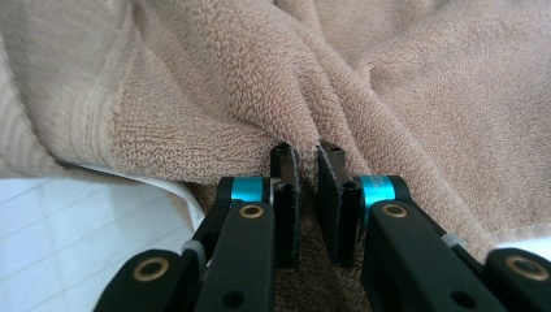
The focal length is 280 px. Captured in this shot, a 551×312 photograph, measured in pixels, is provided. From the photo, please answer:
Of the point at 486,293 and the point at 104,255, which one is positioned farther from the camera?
the point at 104,255

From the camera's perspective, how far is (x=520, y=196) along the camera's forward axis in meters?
0.138

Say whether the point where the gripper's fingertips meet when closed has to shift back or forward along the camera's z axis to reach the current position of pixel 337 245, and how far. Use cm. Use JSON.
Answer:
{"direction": "back", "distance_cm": 3.0}

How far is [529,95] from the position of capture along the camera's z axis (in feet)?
0.500

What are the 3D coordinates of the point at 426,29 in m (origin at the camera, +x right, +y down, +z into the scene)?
(0.086, -0.072, 0.158)

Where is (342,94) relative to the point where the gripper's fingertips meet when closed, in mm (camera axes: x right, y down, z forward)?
(20, -34, 6)

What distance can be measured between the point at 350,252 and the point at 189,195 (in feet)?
0.203

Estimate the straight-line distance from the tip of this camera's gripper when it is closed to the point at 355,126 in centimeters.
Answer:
3.1

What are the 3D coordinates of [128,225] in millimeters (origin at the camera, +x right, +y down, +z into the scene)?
(-75, 35, 144)

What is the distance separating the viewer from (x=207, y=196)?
0.109 metres

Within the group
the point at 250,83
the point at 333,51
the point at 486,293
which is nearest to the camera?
the point at 486,293

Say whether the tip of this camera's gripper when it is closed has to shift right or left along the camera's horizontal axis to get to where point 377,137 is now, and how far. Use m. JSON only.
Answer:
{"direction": "right", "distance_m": 0.032}

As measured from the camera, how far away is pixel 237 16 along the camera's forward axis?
4.14 inches

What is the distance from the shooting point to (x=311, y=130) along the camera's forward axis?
10.2 centimetres

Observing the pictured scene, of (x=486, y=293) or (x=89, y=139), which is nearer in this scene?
(x=486, y=293)

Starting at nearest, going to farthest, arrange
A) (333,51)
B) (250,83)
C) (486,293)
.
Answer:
(486,293), (250,83), (333,51)

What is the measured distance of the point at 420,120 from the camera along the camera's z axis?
6.06 inches

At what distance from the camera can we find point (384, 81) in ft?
0.522

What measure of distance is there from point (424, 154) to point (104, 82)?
0.140 m

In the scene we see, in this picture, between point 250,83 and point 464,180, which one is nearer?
point 250,83

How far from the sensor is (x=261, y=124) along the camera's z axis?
101 millimetres

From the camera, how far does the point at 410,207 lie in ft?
0.235

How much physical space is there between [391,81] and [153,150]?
0.429 feet

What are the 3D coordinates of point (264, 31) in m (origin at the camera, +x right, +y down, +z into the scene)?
(-0.004, -0.047, 0.105)

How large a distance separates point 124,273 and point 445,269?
0.061 metres

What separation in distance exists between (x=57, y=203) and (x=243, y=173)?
0.117m
